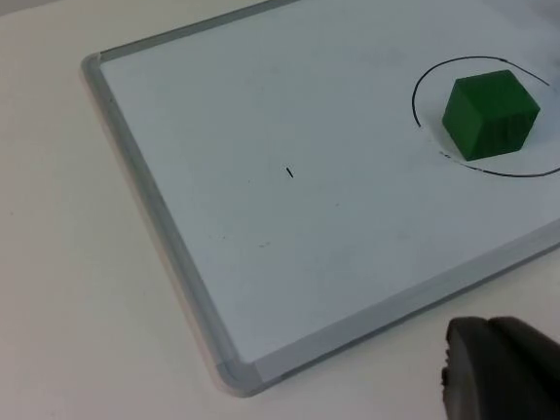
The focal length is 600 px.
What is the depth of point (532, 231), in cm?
46.4
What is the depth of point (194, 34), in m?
0.65
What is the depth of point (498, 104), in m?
0.48
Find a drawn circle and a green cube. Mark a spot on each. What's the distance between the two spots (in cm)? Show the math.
Drawn circle: at (545, 134), depth ~ 52.6 cm
Green cube: at (492, 112), depth ~ 48.1 cm
Difference across the image ~ 6.6 cm
Depth difference = 52.6 - 48.1 = 4.5 cm
Distance = sqrt(difference across the image**2 + depth difference**2) = sqrt(6.6**2 + 4.5**2) = 8.0 cm
